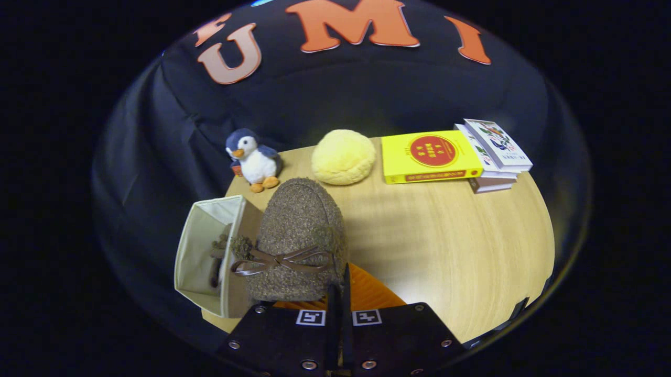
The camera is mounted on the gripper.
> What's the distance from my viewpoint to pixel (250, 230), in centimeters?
27.7 centimeters
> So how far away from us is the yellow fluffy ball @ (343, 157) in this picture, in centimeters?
37.6 centimeters
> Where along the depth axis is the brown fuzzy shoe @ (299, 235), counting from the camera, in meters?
0.121 meters
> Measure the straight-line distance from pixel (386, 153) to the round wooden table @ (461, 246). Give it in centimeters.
32.3 centimeters
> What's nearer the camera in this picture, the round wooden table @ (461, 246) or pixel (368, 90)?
the round wooden table @ (461, 246)
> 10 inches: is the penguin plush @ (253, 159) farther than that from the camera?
yes
